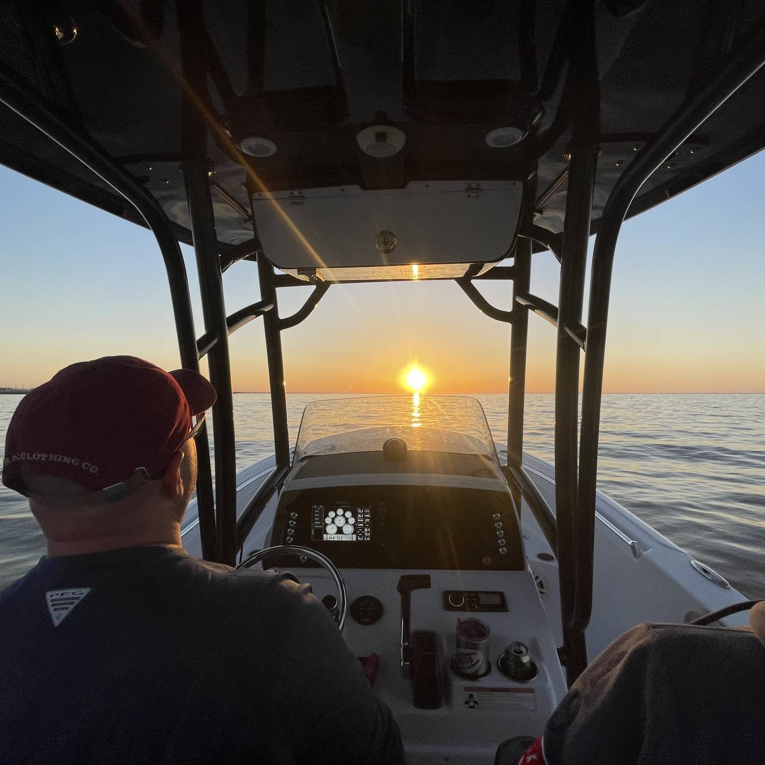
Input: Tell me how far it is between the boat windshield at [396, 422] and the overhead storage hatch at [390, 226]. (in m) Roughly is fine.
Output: 0.7 m.
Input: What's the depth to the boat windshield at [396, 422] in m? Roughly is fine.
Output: 2.1 m.
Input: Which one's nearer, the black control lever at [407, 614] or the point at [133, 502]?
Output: The point at [133, 502].
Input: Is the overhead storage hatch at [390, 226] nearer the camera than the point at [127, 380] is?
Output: No.
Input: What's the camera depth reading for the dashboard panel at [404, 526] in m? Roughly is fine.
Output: 1.6 m.
